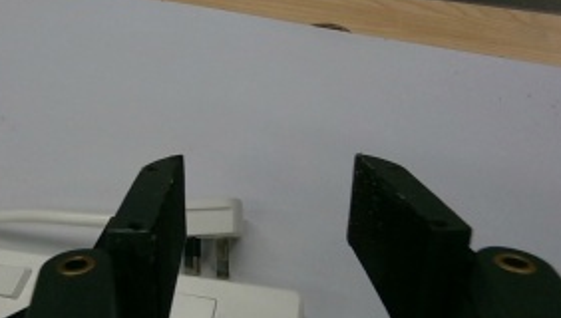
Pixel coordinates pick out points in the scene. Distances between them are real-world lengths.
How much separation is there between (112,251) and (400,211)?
53 millimetres

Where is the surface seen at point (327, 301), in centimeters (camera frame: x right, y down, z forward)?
(2.1, 6.5, 20.0)

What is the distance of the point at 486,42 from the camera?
1.149ft

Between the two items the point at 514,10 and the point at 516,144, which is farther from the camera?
the point at 514,10

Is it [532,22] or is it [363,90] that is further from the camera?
[532,22]

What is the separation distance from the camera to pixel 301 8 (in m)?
0.398

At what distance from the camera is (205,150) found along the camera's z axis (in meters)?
0.263

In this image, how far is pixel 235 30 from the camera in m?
0.345

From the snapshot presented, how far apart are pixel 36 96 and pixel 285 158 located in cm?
19.7

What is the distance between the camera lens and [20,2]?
1.318 ft

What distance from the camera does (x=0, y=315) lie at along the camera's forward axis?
17.2cm

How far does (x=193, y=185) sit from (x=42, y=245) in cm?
8.8

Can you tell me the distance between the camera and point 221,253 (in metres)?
0.204

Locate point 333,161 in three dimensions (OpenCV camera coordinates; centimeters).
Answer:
(3.0, 0.2, 25.4)

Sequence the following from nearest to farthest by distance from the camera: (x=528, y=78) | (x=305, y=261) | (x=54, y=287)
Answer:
(x=54, y=287)
(x=305, y=261)
(x=528, y=78)

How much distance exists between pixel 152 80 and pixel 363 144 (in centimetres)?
15.8

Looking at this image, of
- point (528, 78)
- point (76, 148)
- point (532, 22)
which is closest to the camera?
point (76, 148)

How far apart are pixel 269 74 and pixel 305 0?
135mm

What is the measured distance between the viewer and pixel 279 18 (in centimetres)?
38.8

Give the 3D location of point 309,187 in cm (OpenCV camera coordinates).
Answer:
(1.5, 1.6, 24.2)

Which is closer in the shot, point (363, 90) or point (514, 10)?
point (363, 90)

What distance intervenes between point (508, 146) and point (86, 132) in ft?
0.845

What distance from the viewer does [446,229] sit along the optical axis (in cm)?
7.4
